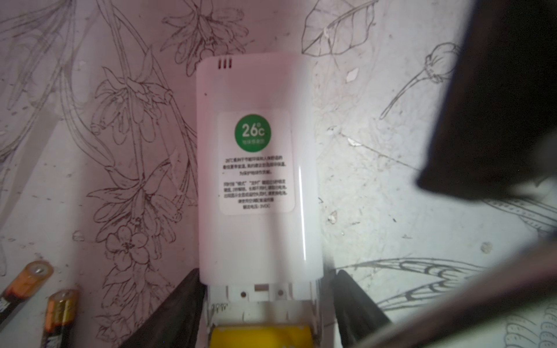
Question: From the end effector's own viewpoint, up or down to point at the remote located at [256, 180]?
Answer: Head up to aim at the remote located at [256, 180].

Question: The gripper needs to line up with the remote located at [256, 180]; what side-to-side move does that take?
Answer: 0.4 cm to the left, more or less.

